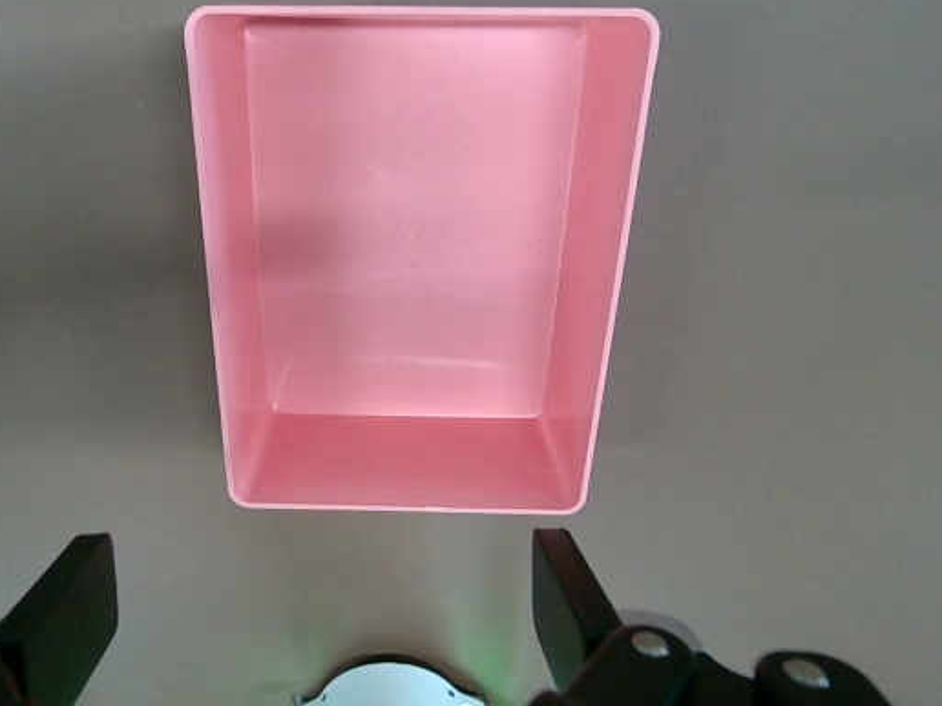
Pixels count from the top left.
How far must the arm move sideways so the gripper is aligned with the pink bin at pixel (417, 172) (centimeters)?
Right 4.6 cm
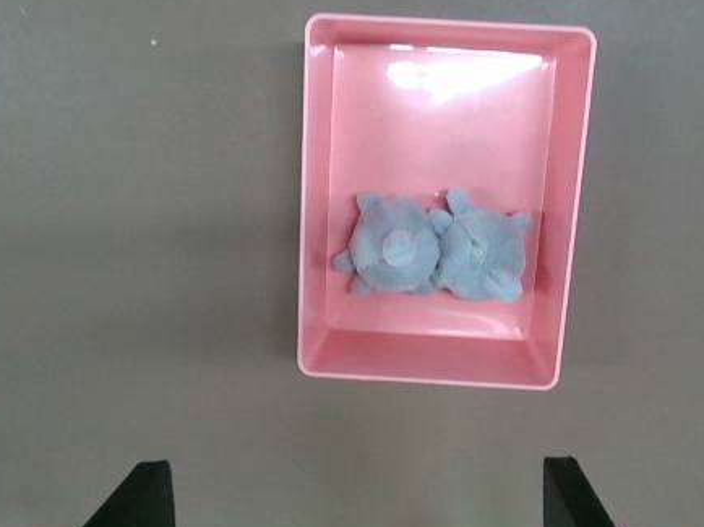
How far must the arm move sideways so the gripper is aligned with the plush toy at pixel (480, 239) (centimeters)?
Right 9.0 cm
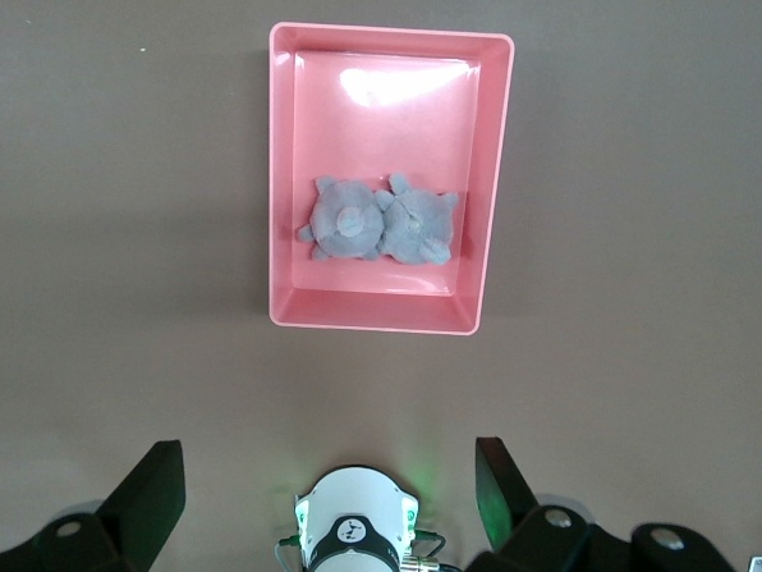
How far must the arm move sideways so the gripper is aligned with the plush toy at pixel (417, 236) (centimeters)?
Right 7.7 cm
